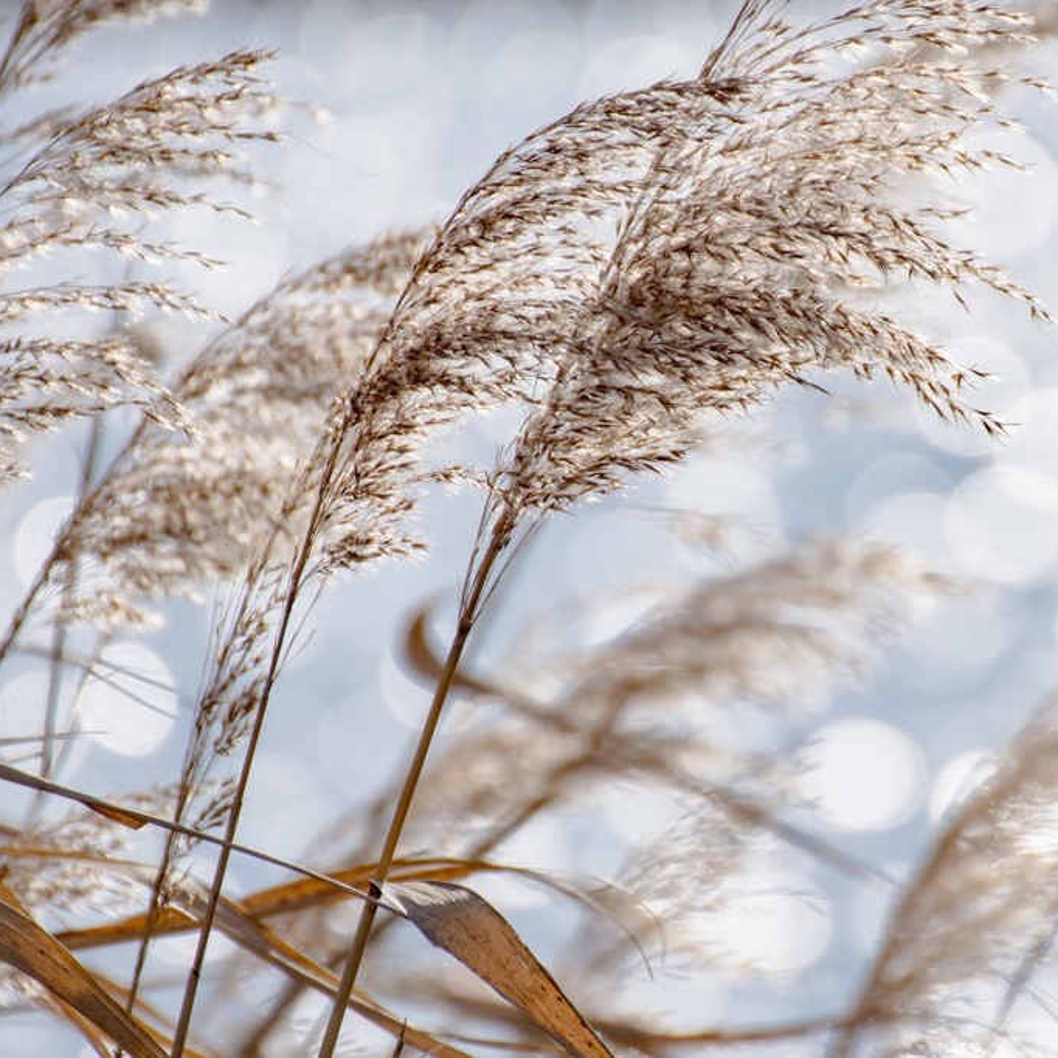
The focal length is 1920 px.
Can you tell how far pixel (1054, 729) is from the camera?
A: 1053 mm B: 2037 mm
A: 1053 mm
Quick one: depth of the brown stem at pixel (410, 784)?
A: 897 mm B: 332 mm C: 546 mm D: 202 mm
A: 897 mm
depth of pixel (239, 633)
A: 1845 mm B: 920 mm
B: 920 mm
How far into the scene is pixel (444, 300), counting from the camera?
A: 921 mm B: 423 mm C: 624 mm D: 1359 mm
A: 921 mm
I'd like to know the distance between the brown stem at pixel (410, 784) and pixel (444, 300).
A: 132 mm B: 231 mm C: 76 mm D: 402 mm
B: 231 mm
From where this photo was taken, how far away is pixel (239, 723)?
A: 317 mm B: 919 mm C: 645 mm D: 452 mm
B: 919 mm
